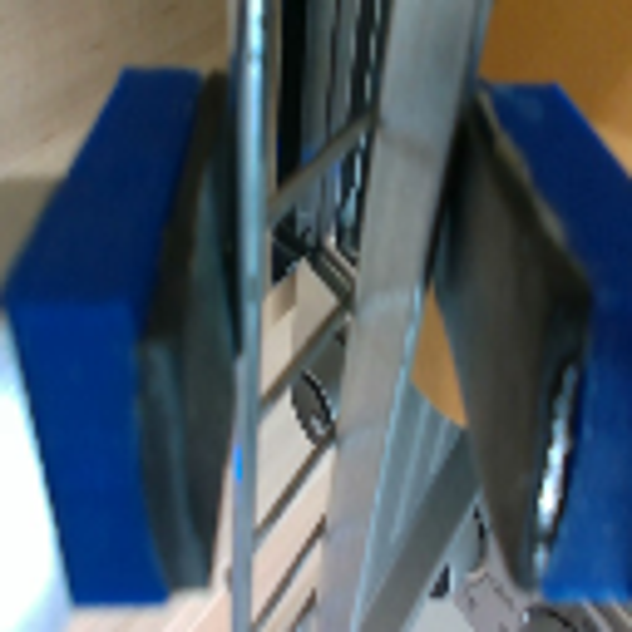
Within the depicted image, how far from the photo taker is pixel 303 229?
0.28 meters

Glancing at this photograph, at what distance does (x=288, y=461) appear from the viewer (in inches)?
16.72

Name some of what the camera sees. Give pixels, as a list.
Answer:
- clamp (348, 372)

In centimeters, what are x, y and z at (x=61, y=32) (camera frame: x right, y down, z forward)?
(-7.6, -6.3, 18.3)

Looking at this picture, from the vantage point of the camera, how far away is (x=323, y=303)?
0.935ft

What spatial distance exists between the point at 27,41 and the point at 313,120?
0.367ft

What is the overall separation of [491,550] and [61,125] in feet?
0.68

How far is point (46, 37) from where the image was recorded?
181 millimetres

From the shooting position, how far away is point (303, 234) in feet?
0.92

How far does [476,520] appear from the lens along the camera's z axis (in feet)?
0.84

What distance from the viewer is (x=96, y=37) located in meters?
0.19

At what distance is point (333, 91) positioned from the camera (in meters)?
0.25

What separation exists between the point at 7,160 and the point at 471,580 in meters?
0.22

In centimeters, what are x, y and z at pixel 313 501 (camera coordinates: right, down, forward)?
(-0.3, 11.0, 48.0)
